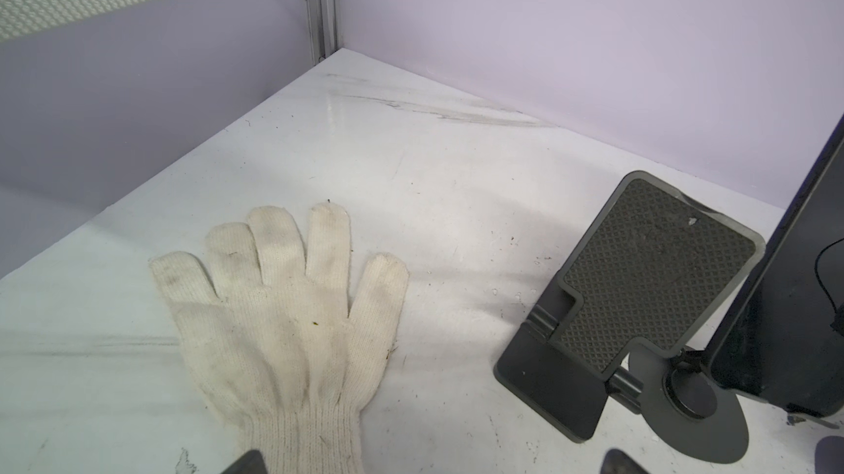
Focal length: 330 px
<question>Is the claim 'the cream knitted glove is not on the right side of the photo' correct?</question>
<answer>Yes</answer>
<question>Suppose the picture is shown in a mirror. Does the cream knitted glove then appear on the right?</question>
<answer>Yes</answer>
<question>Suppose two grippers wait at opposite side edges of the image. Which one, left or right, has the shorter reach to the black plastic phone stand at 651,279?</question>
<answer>Right</answer>
